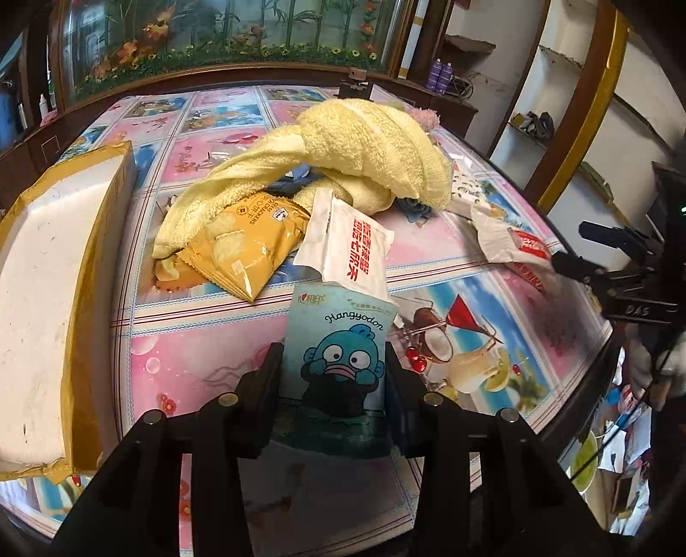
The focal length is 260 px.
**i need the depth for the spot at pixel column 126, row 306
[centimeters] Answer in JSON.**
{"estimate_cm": 13.6}

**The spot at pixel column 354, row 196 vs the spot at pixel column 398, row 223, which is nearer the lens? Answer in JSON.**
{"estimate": "spot at pixel column 354, row 196"}

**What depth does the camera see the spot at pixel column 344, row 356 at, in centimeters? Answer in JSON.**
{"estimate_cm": 9.9}

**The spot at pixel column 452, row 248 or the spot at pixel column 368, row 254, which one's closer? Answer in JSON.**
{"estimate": "spot at pixel column 368, row 254"}

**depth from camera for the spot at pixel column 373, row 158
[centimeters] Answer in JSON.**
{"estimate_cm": 15.6}

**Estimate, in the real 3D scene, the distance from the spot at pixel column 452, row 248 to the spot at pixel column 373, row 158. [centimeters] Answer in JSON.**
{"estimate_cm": 12.1}

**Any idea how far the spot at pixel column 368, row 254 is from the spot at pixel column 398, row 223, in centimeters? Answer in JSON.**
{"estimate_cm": 7.9}

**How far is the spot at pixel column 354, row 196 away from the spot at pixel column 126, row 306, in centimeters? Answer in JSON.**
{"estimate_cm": 17.9}

